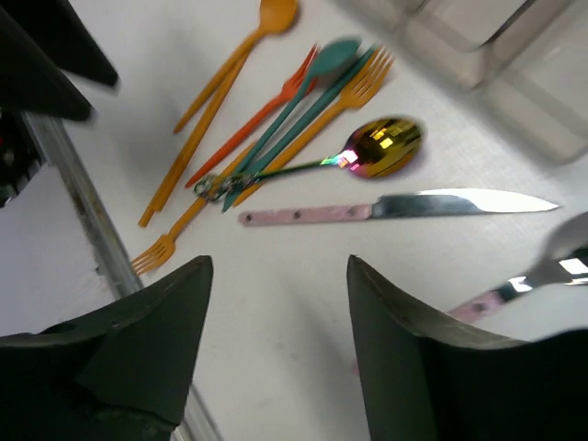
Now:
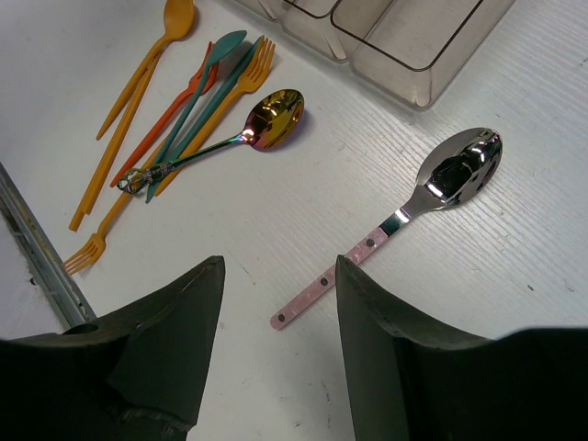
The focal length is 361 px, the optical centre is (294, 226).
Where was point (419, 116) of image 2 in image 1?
[557, 170]
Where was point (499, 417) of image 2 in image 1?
on the gripper
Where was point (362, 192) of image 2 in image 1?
[475, 246]
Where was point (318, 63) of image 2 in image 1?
[440, 87]
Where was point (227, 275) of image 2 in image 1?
[306, 306]
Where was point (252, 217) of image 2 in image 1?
[340, 249]
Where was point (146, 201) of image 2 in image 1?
[222, 210]
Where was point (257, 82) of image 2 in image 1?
[364, 98]
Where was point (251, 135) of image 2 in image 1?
[349, 161]
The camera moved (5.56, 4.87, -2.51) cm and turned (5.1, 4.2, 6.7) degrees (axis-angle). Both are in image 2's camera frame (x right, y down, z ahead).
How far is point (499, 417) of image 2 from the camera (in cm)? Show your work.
In image 1: it moves with the camera, so can't triangulate
Depth ≈ 3.9 cm
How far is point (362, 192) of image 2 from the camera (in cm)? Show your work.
In image 1: (475, 246)
Lens distortion: small
With the camera's turn undone = (475, 246) rotated by (-5.1, -4.2, -6.7) degrees = (447, 258)
Parallax in x = 447 − 362 = 85 px
Pixels from centre = 447 − 294 = 153 px
Depth = (focal length × move right − pixels from centre × move ahead) ÷ parallax = (361 × 5.56 − 153 × (-2.51)) ÷ 85 = (2007.16 − (-384.03)) ÷ 85 = 2391.19 ÷ 85 = 28.1 cm
